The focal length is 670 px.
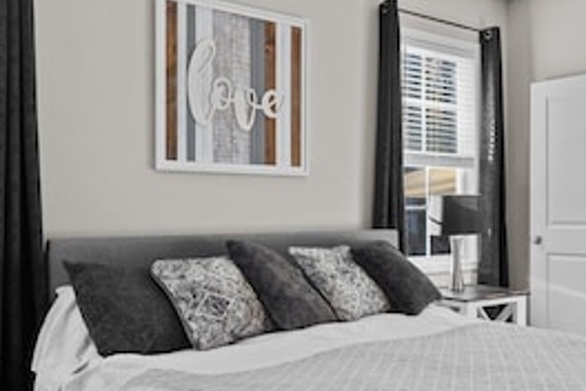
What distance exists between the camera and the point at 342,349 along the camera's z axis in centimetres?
255

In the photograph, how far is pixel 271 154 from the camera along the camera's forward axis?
3.89 metres

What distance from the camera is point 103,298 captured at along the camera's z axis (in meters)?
2.69

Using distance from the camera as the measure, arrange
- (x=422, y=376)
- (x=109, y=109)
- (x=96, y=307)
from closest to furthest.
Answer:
1. (x=422, y=376)
2. (x=96, y=307)
3. (x=109, y=109)

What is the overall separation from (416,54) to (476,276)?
5.60ft

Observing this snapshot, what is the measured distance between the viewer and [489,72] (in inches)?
195

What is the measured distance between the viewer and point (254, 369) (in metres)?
2.34

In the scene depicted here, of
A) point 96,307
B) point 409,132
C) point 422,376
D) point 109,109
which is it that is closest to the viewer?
point 422,376

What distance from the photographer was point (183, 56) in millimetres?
3579

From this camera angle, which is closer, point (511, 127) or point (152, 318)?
point (152, 318)

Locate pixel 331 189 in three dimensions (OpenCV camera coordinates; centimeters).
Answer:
(26, -3, 418)

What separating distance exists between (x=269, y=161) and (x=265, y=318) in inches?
46.7

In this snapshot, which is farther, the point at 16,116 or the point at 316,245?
the point at 316,245

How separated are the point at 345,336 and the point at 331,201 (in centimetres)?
146

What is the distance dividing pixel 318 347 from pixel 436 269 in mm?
2299

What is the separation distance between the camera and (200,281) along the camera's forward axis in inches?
113

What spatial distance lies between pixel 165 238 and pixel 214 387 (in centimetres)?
136

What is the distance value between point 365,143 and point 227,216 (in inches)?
44.1

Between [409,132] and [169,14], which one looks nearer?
[169,14]

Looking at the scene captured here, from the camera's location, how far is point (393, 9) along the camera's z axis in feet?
14.3

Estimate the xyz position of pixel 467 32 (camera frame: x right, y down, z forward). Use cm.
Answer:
(132, -122, 495)

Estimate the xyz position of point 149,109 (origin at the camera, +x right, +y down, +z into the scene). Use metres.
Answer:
(-0.71, -0.43, 3.50)

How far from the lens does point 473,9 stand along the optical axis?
5.03 m
